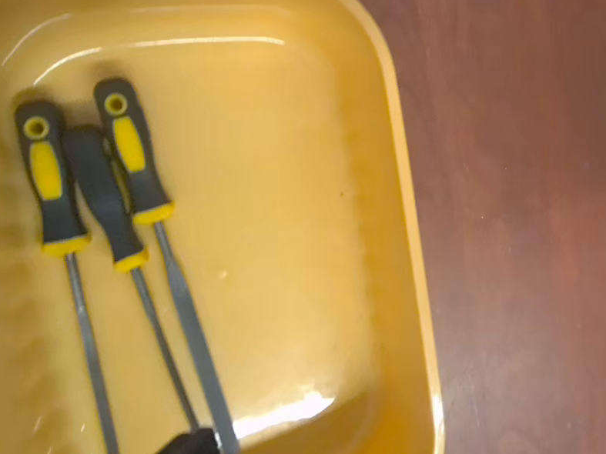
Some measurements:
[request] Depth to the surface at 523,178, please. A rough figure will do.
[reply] 12 in
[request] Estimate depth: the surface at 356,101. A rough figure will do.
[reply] 10 in
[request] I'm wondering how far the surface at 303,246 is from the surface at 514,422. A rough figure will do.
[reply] 7 in
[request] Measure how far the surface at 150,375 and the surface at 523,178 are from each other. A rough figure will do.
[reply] 9 in
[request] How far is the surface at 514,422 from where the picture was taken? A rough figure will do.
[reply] 13 in
